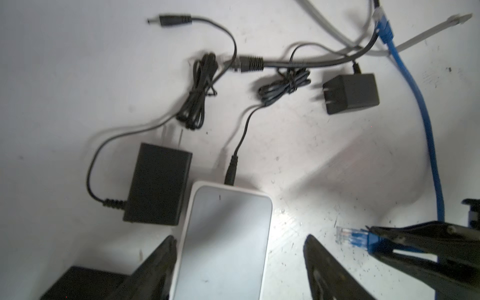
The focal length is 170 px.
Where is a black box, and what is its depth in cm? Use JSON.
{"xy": [160, 175], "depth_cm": 11.4}
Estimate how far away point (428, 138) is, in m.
0.245
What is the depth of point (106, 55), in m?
0.131
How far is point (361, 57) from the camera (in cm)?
21.6
